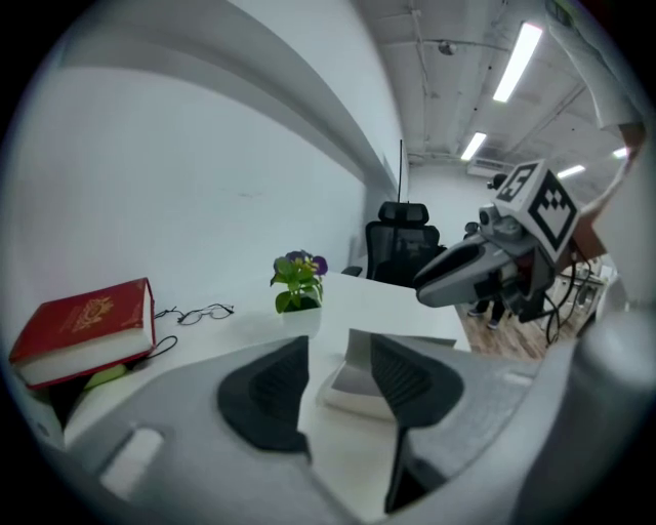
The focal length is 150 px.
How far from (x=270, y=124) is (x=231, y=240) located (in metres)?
0.386

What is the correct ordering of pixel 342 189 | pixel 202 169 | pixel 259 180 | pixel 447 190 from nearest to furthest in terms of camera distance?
pixel 202 169 < pixel 259 180 < pixel 342 189 < pixel 447 190

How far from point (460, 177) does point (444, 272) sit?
4117 mm

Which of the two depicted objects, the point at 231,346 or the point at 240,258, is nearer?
the point at 231,346

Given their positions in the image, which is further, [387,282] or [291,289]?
[387,282]

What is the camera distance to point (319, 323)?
25.5 centimetres

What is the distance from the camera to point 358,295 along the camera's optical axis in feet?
1.430

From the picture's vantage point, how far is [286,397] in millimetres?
64

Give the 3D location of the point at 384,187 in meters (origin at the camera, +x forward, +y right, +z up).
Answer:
(1.660, 0.622, 0.892)

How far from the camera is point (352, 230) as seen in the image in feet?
3.565

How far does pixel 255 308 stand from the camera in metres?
0.338

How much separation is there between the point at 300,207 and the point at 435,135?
3310mm

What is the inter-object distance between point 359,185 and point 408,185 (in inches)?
129.53

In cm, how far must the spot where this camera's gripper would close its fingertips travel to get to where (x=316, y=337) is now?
18.1

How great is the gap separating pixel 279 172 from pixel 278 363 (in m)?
0.555

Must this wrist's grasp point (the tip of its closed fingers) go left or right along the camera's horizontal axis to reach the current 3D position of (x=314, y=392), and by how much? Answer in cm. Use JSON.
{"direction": "left", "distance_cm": 3.1}

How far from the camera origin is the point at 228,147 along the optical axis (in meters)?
0.297

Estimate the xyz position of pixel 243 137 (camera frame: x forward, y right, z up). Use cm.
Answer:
(32.2, -24.4, 34.5)

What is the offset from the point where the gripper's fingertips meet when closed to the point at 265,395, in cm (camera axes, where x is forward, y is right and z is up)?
(-6.0, -3.6, -0.2)

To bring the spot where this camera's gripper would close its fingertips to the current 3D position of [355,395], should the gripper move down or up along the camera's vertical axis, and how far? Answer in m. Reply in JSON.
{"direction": "down", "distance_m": 0.098}

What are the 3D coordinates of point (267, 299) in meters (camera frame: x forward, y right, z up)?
(0.379, -0.169, -0.097)

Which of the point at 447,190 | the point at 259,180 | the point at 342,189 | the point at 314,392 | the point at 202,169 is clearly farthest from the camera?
the point at 447,190

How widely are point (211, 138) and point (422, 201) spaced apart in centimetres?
403.8

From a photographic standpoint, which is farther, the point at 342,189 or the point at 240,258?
the point at 342,189

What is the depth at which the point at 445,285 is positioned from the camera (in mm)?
129

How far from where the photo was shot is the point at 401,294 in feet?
1.478

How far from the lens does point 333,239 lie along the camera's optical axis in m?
0.872
